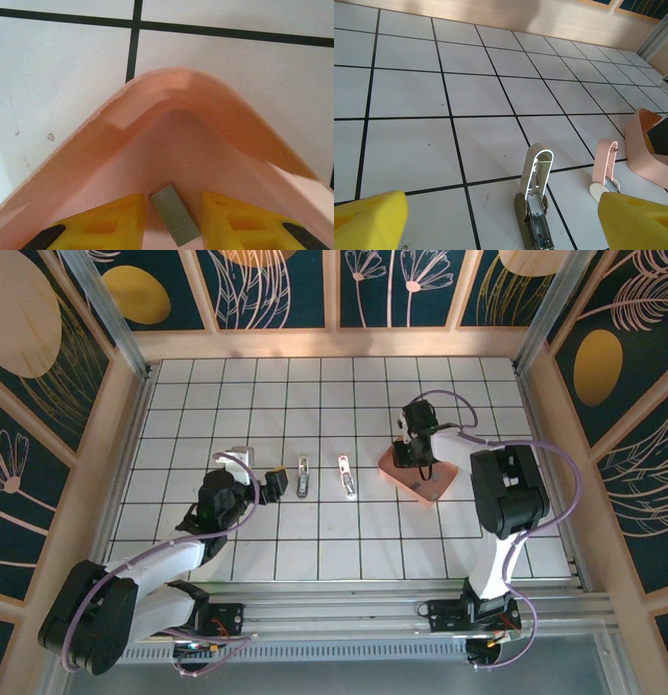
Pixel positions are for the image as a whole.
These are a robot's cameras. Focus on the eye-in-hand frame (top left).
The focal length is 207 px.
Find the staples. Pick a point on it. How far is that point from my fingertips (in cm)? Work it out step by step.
Where the fingertips would meet: pixel (171, 202), depth ~ 9.3 cm
Staples: pixel (175, 221), depth ~ 9.6 cm
Ahead = object depth - fingertip depth = 9.6 - 9.3 = 0.3 cm
Right of the fingertips ~ 0.2 cm
Down from the fingertips ~ 1.0 cm
Straight-line distance = sqrt(ahead**2 + right**2 + down**2) = sqrt(0.3**2 + 0.2**2 + 1.0**2) = 1.1 cm
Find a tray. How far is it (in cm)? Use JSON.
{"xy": [177, 91], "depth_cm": 9.6}
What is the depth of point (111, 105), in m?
0.099
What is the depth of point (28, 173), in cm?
10.6
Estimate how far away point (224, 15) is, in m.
0.093
